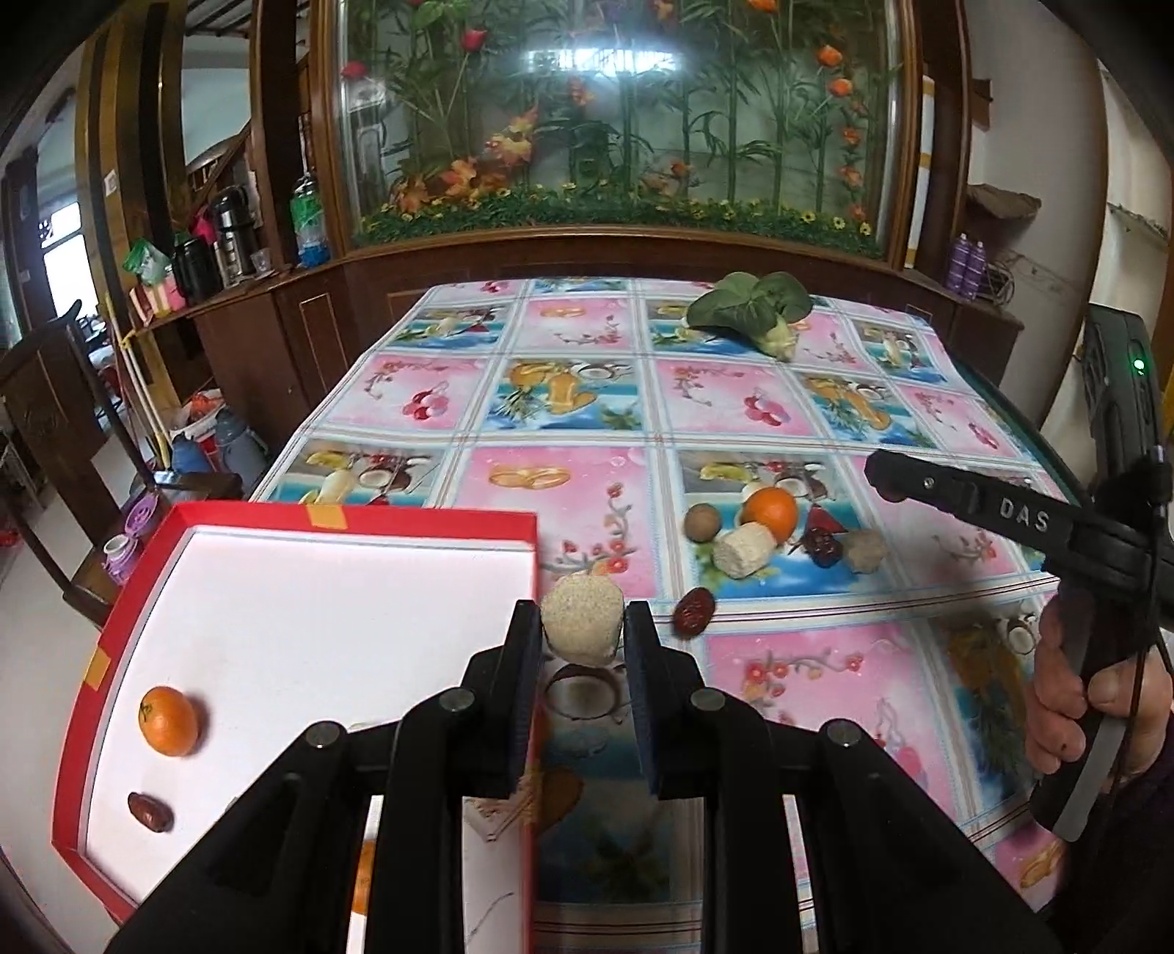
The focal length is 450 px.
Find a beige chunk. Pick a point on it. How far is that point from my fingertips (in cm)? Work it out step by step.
Where the fingertips would meet: at (581, 614), depth ≈ 13.1 cm
Beige chunk: at (743, 551), depth ≈ 22.3 cm
Forward = object depth - fingertip depth = 22.3 - 13.1 = 9.2 cm
Right of the fingertips ≈ 8.4 cm
Down from the fingertips ≈ -0.6 cm
Distance = √(forward² + right² + down²) = √(9.2² + 8.4² + (-0.6)²) = 12.5 cm
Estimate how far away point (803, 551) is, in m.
0.25
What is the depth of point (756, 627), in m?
0.21
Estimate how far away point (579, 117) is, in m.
0.94
